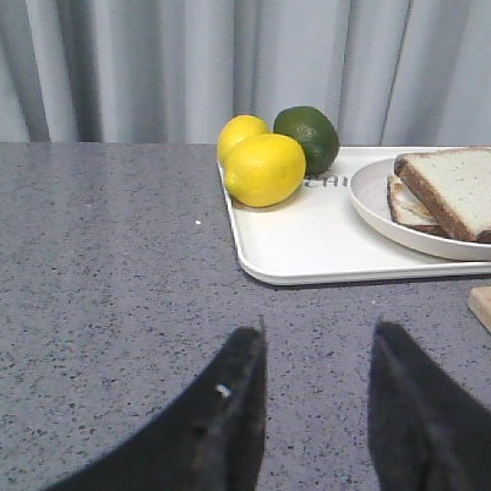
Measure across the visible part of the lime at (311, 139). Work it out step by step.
Actual span ≈ 7.2 cm
Edges: (287, 108), (331, 164)
Apparent span = √((331 − 287)² + (164 − 108)²) = 71 px
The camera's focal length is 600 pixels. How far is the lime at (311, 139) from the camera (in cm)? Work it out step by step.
Distance = focal length × actual span ÷ apparent span = 600 × 7.2 ÷ 71 = 60.8 cm
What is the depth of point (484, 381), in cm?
35.7
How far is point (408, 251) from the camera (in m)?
0.49
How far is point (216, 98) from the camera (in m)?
0.68
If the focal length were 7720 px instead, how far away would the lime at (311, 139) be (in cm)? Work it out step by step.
Distance = focal length × actual span ÷ apparent span = 7720 × 7.2 ÷ 71 = 782.9 cm
